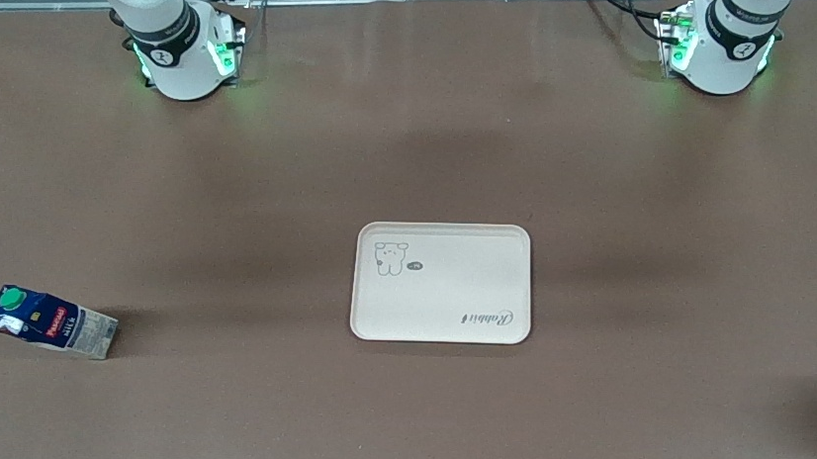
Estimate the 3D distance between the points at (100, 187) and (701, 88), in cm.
115.7
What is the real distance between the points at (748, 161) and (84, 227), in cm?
122.7
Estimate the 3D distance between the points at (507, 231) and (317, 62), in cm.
52.6
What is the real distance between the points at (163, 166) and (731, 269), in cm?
105.5
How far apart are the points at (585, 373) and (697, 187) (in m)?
0.421
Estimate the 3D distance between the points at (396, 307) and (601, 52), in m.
0.670
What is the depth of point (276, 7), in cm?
135.9
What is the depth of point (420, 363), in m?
1.089
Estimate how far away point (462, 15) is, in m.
1.332
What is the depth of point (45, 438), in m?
1.059
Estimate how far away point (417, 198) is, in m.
1.201
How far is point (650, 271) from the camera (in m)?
1.136
